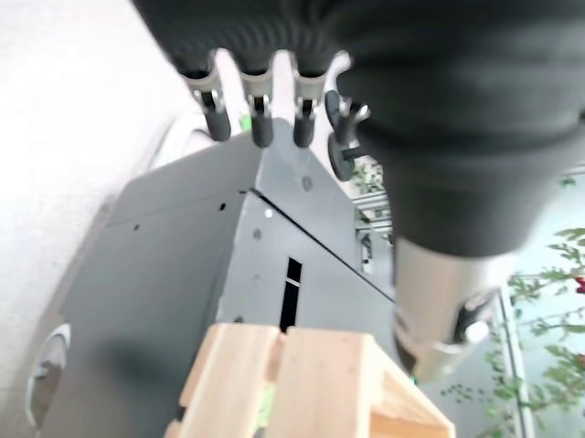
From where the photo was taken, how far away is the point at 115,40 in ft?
2.57

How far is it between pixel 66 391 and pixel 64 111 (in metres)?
0.59

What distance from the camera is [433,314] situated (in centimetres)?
7.7

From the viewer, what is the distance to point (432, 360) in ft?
0.29

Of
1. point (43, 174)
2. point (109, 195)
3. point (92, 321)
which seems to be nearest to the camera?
point (92, 321)

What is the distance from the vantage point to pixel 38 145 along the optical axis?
0.59 m

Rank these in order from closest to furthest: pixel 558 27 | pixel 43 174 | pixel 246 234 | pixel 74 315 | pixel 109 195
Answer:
1. pixel 558 27
2. pixel 246 234
3. pixel 74 315
4. pixel 43 174
5. pixel 109 195

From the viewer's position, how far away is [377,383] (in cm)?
19.4

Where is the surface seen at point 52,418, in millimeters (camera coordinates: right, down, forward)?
(-302, 226, 351)

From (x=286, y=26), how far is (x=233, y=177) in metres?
0.34

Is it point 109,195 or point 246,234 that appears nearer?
point 246,234

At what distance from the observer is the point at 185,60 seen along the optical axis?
0.290 ft

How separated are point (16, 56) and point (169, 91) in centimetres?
38.2

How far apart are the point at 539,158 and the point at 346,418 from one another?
16.5 cm

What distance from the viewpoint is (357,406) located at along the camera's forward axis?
16.5cm

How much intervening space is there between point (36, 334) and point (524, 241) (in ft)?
2.37

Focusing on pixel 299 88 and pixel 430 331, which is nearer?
pixel 430 331

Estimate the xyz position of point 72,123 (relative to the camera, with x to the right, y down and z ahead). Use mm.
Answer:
(-508, -252, 650)

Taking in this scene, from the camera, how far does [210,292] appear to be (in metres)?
0.30

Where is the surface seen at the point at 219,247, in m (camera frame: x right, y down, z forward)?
(-0.089, 0.014, 0.326)

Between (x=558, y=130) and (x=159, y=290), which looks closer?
(x=558, y=130)

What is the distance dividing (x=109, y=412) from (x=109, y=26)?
0.94 m

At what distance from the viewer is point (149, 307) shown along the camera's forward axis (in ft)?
1.14
